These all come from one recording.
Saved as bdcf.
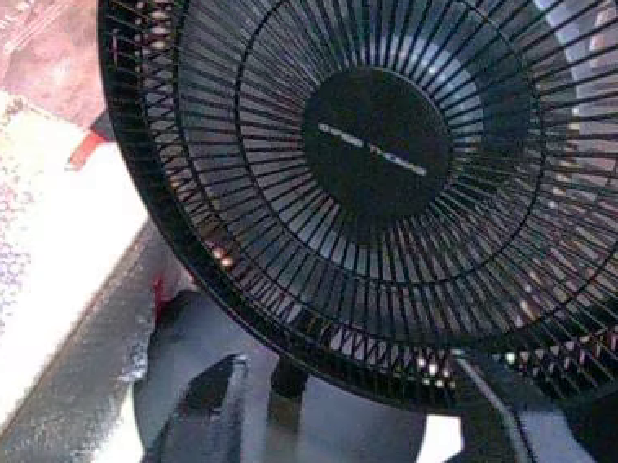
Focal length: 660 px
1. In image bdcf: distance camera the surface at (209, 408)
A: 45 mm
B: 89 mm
B
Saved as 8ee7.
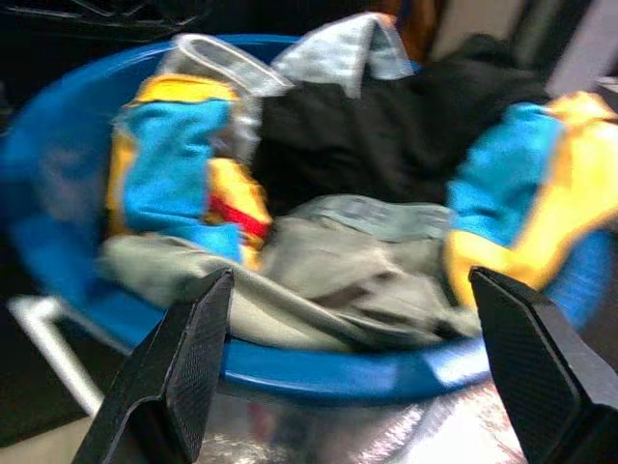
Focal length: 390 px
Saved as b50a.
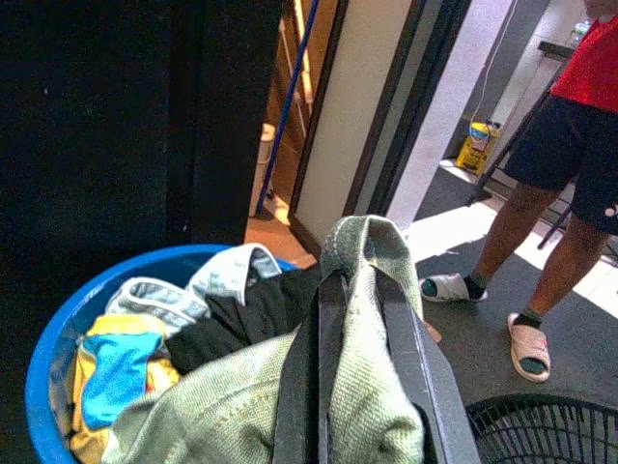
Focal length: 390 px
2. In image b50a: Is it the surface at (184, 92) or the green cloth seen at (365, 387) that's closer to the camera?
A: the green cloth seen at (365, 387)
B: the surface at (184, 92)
A
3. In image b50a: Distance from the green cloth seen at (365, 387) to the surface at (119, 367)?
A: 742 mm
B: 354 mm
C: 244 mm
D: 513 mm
B
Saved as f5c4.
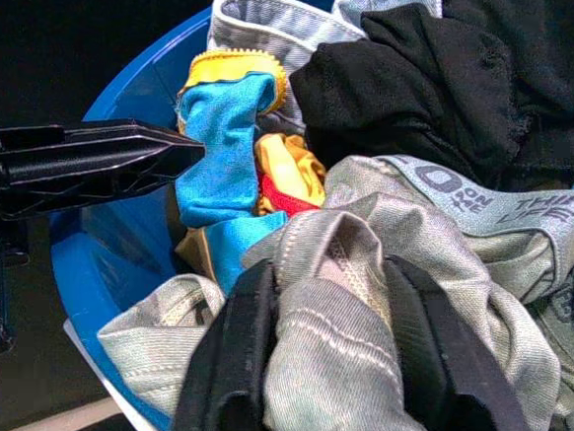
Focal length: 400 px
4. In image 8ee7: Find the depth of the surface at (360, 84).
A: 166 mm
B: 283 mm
B
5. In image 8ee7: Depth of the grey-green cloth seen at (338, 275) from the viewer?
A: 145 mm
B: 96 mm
A
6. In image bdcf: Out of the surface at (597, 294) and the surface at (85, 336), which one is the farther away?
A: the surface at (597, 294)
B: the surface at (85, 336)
B
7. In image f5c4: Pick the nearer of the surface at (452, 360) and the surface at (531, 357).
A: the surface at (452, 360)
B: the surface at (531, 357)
A
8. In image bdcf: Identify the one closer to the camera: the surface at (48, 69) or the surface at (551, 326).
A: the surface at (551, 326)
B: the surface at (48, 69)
A
